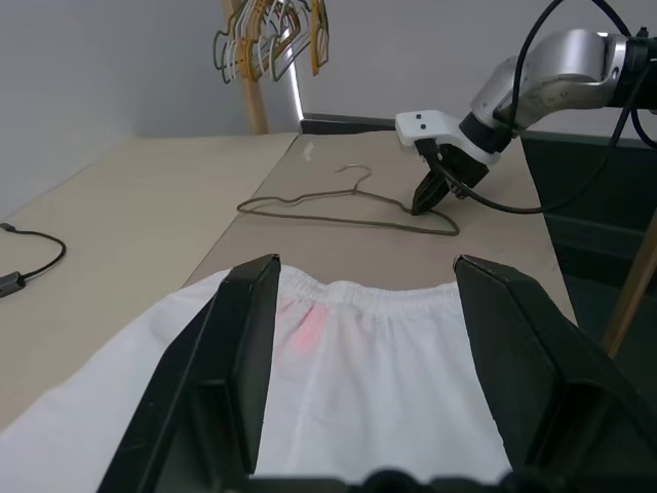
Please report the distance between the lens and the point at (454, 411). Measure in centimeters.

The camera is separated from the point at (454, 411) by 27.2 cm.

what depth is the point at (503, 134) at
Measure in centimeters.

From the viewpoint of this photo, the point at (503, 134) is 41.1 cm away.

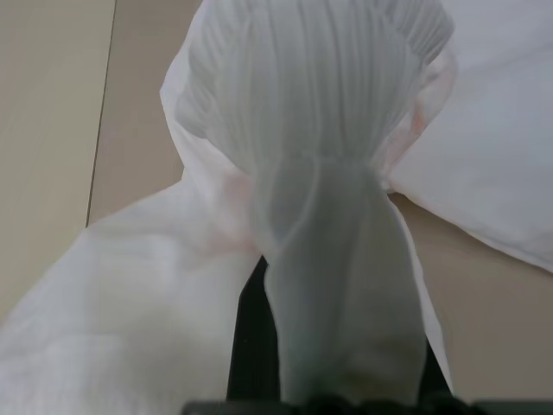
Please report the distance between the lens and the point at (483, 202). Measure in centimeters.

The camera is separated from the point at (483, 202) by 15.0 cm.

what depth is the point at (441, 224) at
Measure in centimeters.

From the viewpoint of this photo, the point at (441, 224) is 15.8 cm away.

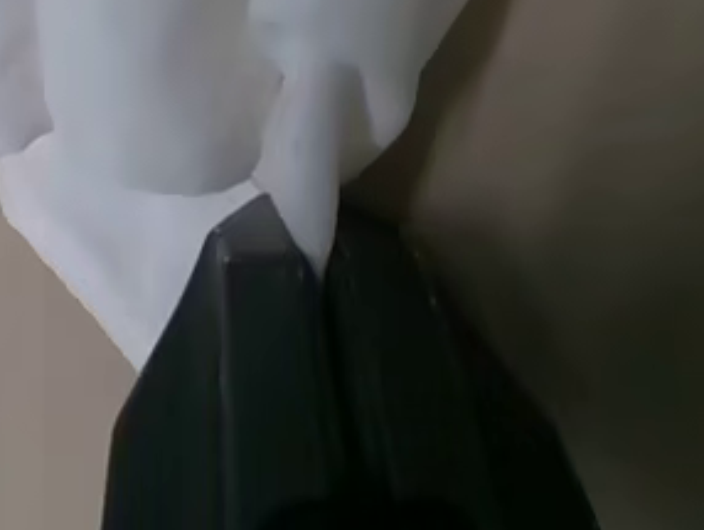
Please report the distance between the lens and the point at (665, 166). Measure in centimeters.

The camera is separated from the point at (665, 166) by 8.0 cm.

what depth is the point at (500, 393) at
Measure in centimeters.

From the viewpoint of this photo, the point at (500, 393) is 7.1 cm away.

